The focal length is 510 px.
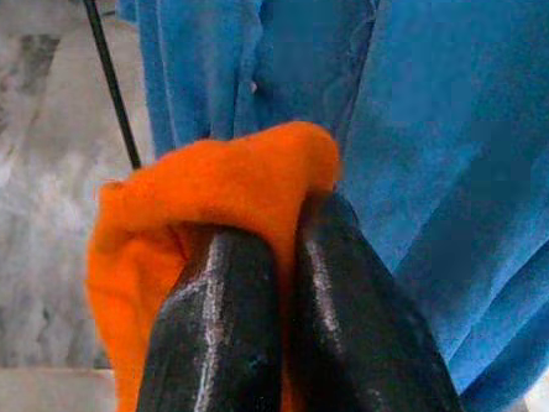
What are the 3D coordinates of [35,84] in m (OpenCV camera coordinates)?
(-0.569, -0.288, 1.135)

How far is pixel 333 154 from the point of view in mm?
92

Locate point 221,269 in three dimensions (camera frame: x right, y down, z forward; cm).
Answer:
(-0.7, 0.8, 6.6)

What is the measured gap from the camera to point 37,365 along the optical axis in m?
0.789

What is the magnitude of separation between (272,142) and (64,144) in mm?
1062

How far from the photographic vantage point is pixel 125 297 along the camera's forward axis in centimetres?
10.4

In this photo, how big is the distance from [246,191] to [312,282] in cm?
1.7

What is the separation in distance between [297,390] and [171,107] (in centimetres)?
37.3

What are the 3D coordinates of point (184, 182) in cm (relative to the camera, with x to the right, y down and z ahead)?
(-1.4, -0.4, 7.7)

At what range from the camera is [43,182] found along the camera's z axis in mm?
979

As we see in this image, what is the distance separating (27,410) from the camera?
754 mm

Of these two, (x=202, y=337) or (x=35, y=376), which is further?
(x=35, y=376)

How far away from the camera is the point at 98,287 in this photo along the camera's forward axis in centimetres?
10.9

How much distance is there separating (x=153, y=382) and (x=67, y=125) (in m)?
1.118

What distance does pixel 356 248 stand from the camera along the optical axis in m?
0.071

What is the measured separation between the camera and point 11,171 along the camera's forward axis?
0.990 m

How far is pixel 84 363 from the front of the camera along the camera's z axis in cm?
79.7

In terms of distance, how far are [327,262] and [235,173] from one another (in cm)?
2.0

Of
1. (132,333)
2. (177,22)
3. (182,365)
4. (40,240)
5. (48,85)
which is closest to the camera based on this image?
(182,365)

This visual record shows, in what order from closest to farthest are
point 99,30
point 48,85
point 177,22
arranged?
1. point 177,22
2. point 99,30
3. point 48,85

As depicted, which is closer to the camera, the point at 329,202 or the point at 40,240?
the point at 329,202

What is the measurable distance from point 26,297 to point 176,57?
2.115ft

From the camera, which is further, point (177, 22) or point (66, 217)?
point (66, 217)
